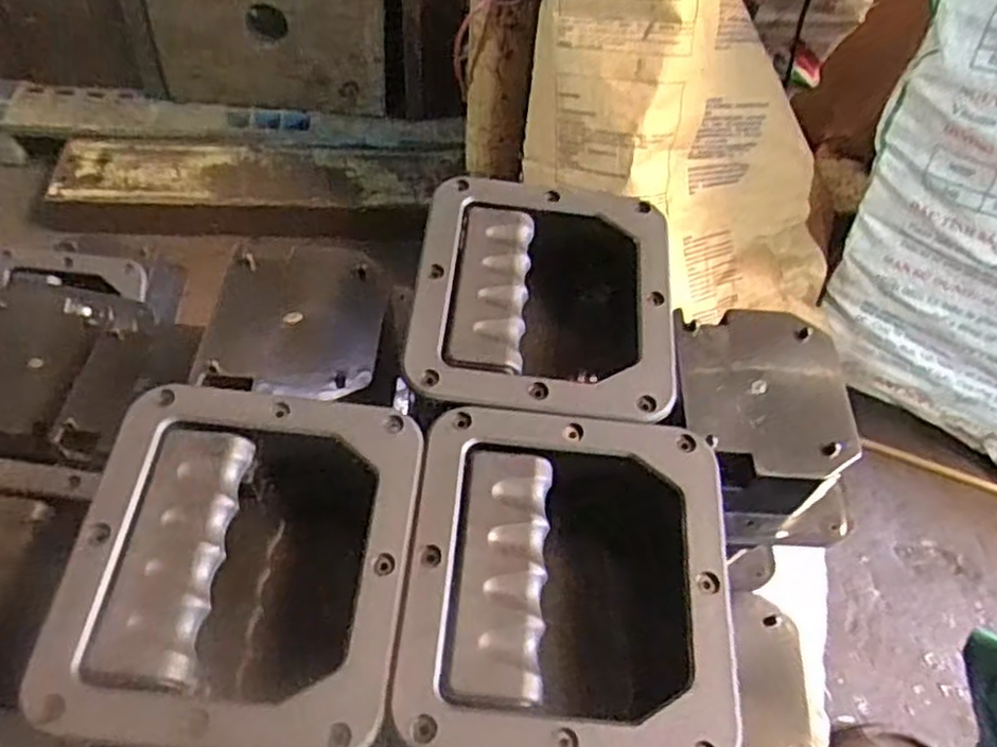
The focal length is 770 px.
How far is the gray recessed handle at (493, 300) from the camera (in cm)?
41.9
